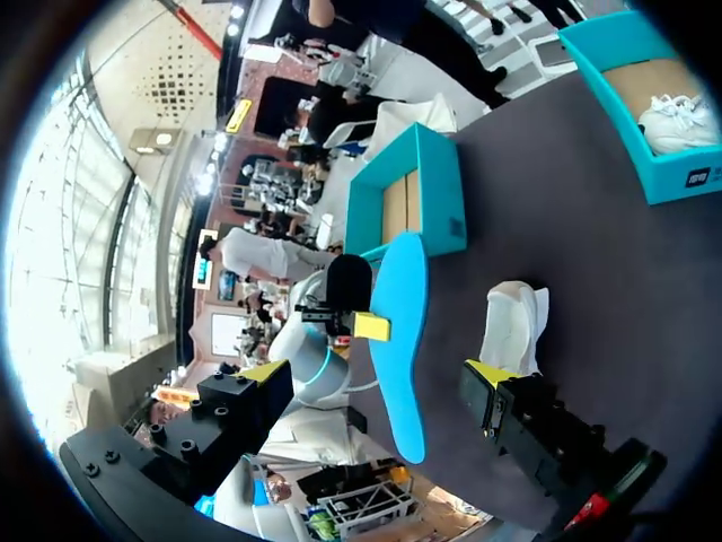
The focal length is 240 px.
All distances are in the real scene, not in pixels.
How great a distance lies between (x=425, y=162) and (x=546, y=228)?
28.5 centimetres

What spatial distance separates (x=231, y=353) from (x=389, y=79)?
7131mm

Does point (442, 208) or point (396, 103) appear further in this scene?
point (396, 103)

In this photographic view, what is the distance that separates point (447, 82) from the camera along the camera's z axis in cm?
158.8

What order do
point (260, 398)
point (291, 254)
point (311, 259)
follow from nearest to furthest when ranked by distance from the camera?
1. point (260, 398)
2. point (291, 254)
3. point (311, 259)

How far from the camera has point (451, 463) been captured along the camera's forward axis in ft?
1.44

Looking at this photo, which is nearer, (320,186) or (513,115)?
(513,115)

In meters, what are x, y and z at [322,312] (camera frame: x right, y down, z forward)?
(-0.070, 0.043, 0.290)

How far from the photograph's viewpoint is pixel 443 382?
0.52m

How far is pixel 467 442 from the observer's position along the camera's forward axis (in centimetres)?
42.2

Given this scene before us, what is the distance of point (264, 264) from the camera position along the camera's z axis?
200.6 centimetres

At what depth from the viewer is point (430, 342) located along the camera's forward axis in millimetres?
579

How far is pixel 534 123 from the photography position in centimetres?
34.1

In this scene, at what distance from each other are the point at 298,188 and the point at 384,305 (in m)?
4.80

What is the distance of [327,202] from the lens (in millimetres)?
4049

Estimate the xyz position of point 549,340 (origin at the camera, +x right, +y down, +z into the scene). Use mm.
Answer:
(297, 108, 321)

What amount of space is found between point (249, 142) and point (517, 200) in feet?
21.38

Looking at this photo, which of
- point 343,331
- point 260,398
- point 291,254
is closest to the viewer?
point 260,398

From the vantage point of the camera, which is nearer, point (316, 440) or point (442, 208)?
point (442, 208)

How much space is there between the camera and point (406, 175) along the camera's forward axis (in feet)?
2.36

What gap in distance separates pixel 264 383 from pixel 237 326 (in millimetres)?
6914

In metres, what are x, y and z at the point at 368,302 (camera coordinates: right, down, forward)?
(-0.013, 0.035, 0.338)

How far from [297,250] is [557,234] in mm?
2222
